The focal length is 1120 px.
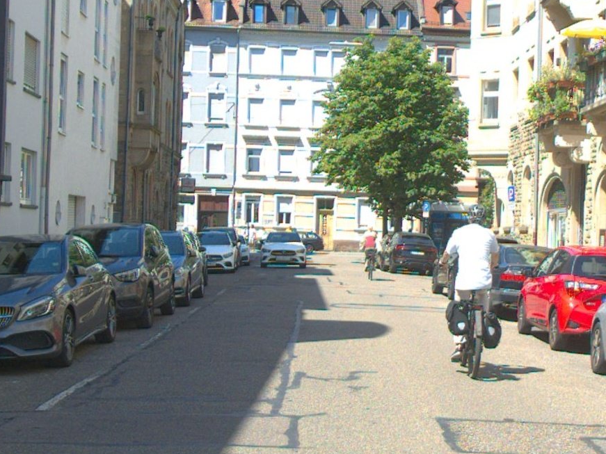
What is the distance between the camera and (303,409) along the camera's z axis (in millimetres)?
9884

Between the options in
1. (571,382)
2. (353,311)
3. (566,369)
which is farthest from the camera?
(353,311)

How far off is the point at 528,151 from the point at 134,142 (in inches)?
651

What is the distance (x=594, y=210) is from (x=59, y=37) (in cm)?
1574

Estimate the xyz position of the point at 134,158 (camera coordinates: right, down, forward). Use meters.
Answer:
(-6.93, -2.71, 46.66)

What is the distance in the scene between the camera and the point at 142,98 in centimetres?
4866

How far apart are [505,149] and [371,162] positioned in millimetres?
12016

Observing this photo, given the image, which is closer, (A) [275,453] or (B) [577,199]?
(A) [275,453]

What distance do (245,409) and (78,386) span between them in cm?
217

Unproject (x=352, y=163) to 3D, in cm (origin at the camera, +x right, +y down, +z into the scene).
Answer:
(241, -298, 5483)

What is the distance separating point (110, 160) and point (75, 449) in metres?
33.8

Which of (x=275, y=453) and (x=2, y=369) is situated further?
(x=2, y=369)

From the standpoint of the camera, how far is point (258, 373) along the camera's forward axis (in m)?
12.1

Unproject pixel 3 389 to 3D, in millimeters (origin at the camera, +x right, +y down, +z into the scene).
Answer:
(-2937, 1524, 11182)

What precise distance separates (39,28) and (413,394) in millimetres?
21939

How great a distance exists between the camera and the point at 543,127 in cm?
3221

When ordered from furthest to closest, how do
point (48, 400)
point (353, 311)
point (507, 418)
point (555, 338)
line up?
point (353, 311), point (555, 338), point (48, 400), point (507, 418)

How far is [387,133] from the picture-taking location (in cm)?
5712

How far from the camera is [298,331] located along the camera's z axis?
17.2 m

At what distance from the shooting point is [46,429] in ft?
28.4

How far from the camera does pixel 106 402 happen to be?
10.2 metres

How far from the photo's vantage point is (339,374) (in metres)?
12.2

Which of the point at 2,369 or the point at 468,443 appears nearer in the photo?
the point at 468,443
